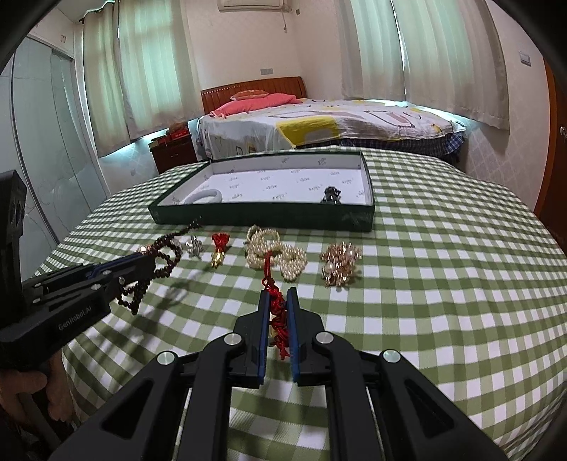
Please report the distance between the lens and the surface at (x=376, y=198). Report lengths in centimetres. 28.7cm or so.
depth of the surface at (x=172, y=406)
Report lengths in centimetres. That's 4.7cm.
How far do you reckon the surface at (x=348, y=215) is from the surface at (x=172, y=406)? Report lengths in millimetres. ~220mm
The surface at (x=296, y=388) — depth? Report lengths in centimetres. Roughly 11.6cm.
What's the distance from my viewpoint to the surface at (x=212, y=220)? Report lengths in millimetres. Roughly 282mm.
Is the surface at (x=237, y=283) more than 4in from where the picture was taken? yes
